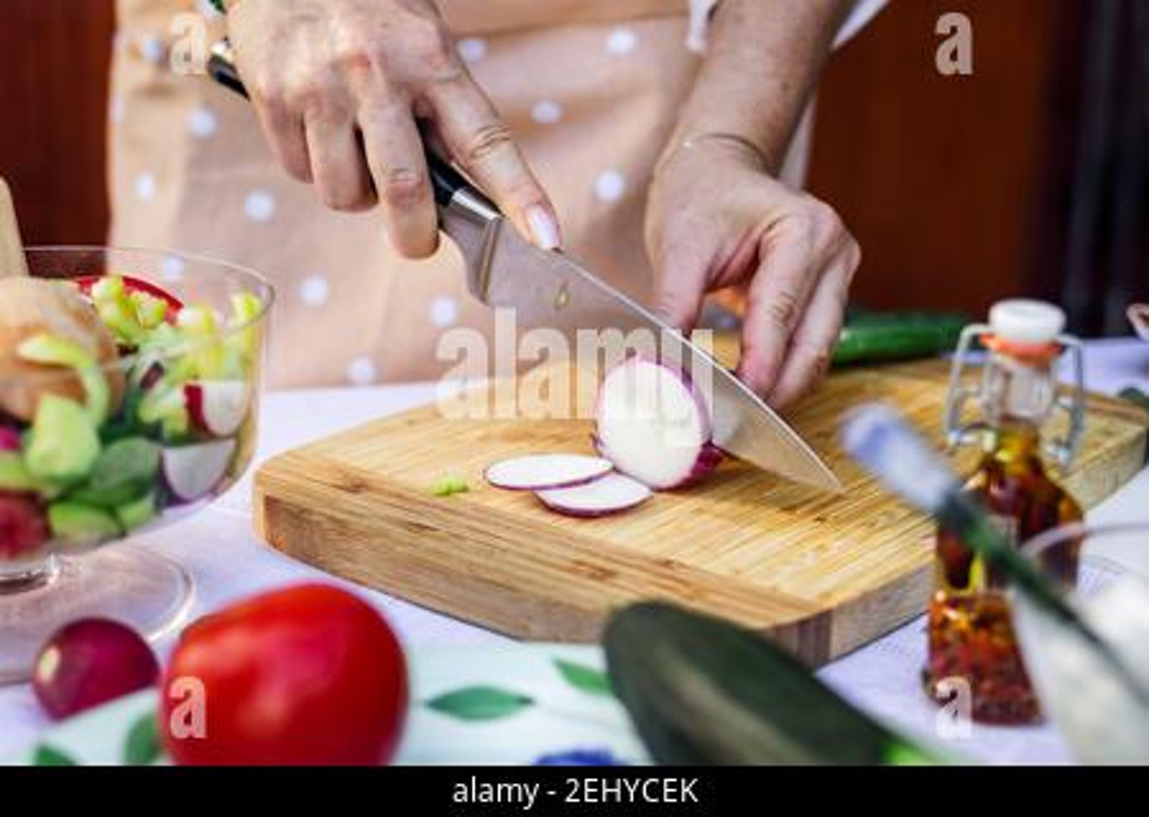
The depth at the knife at (591, 307) is one hundred one centimetres.
The longest side of the knife at (591, 307) is approximately thirty centimetres.
The span of the glass bottle with metal clamp lid at (1007, 501) along its longest direction is thirteen centimetres.
Seen from the camera, the radish at (654, 425) lies at a depth of one hundred one centimetres.
